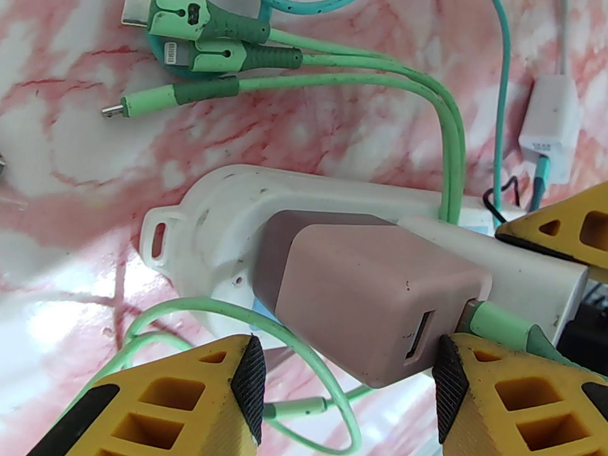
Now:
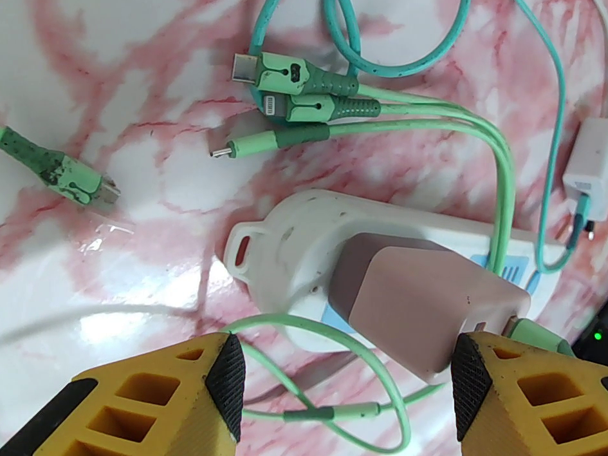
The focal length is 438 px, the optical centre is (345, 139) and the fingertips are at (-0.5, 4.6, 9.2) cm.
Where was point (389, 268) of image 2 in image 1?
[313, 250]
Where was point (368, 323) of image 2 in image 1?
[296, 314]
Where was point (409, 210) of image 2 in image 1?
[340, 181]
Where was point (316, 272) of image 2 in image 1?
[237, 259]
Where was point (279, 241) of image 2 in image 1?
[195, 226]
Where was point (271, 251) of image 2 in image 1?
[187, 238]
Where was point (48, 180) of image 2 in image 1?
out of view
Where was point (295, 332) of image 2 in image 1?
[219, 320]
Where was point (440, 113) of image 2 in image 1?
[373, 65]
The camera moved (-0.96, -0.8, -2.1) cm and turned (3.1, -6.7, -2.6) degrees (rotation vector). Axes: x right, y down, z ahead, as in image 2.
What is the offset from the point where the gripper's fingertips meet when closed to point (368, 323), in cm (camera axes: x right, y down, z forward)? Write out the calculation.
Match in image 1: (296, 314)
Lens distortion: too large to triangulate
Depth by eye ≈ 10.8 cm
Right of the camera ≈ 0.6 cm
Down from the camera ≈ 4.9 cm
Offset = (right, down, depth) - fingertips = (0.6, 4.9, 10.8) - (-0.5, 4.6, 9.2) = (1.1, 0.3, 1.6) cm
Would the fingertips close on that exact spot? maybe
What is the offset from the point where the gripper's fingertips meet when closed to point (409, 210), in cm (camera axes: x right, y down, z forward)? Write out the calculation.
Match in image 1: (340, 181)
Lens distortion: small
With the camera's turn undone = (340, 181) rotated by (-3.1, 6.7, 2.6) degrees = (389, 206)
Disparity in x = 389 - 409 = -20 px
Pixels from centre = 389 - 345 = 44 px
Depth = (focal length × move right - pixels from centre × move ahead) / disparity = (438 × (-0.96) - 44 × (-2.1)) / (-20) = (-420.48 - (-92.4)) / (-20) = -328.08 / (-20) = 16.4 cm
Right of the camera = (x - centre x) × depth / focal length = (409 - 345) × 16.4 / 438 = 2.4 cm
Down from the camera = (y - centre y) × depth / focal length = (210 - 139) × 16.4 / 438 = 2.7 cm
Offset = (right, down, depth) - fingertips = (2.4, 2.7, 16.4) - (-0.5, 4.6, 9.2) = (2.9, -1.9, 7.2) cm
Would the fingertips close on that exact spot? no
